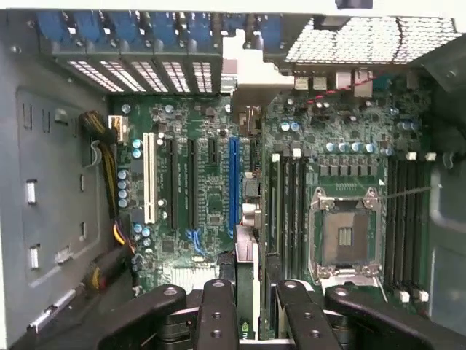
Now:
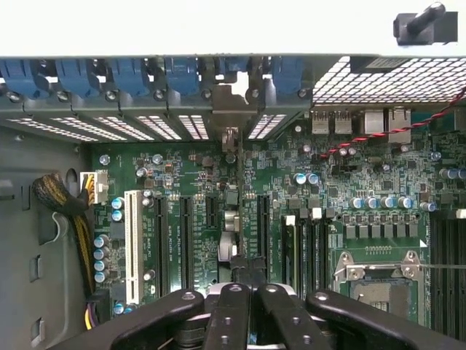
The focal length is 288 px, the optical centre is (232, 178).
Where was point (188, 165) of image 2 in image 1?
[194, 115]
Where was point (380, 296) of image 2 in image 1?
[346, 222]
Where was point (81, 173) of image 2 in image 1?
[109, 117]
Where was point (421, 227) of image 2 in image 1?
[381, 168]
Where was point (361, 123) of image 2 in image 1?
[334, 82]
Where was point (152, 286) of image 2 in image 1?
[164, 212]
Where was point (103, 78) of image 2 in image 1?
[143, 30]
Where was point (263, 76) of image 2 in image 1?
[255, 33]
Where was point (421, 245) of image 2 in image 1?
[380, 183]
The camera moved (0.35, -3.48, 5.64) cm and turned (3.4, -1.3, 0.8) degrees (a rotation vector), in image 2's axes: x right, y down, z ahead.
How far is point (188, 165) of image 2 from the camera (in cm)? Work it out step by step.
Match in image 1: (194, 115)
Lens distortion: small
With the camera's turn undone = (194, 115) rotated by (-3.4, 1.3, -0.8) degrees = (200, 133)
Disparity in y = 133 − 165 = -32 px
Pixels from centre = 133 − 178 = -45 px
Depth = (focal length × move down − pixels from centre × move ahead) ÷ disparity = (288 × (-3.48) − (-45) × 5.64) ÷ (-32) = (-1002.24 − (-253.8)) ÷ (-32) = -748.44 ÷ (-32) = 23.4 cm
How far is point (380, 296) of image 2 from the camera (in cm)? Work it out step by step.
Match in image 1: (346, 222)
Lens distortion: small
With the camera's turn undone = (346, 222) rotated by (-3.4, 1.3, -0.8) degrees = (356, 238)
Disparity in y = 238 − 296 = -58 px
Pixels from centre = 238 − 178 = 60 px
Depth = (focal length × move down − pixels from centre × move ahead) ÷ disparity = (288 × (-3.48) − 60 × 5.64) ÷ (-58) = (-1002.24 − 338.4) ÷ (-58) = -1340.64 ÷ (-58) = 23.1 cm
